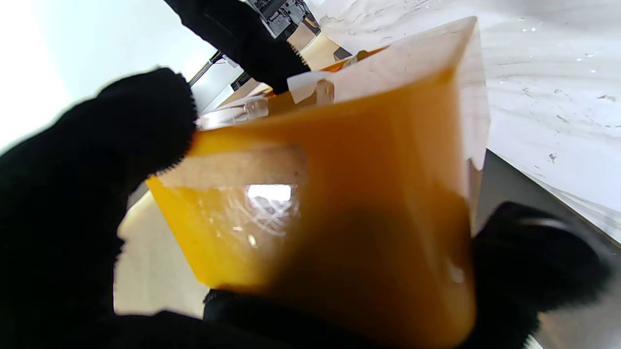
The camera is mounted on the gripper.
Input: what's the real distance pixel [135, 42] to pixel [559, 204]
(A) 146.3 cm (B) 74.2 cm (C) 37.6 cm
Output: (A) 146.3 cm
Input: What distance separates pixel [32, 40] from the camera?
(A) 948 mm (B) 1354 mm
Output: (A) 948 mm
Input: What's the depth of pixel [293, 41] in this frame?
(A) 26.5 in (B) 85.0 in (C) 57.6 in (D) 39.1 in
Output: (D) 39.1 in
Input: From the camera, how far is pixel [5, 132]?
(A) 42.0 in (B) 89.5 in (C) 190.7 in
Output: (A) 42.0 in
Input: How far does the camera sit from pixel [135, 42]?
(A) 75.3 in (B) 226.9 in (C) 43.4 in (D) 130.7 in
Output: (C) 43.4 in
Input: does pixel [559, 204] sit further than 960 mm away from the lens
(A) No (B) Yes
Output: (A) No
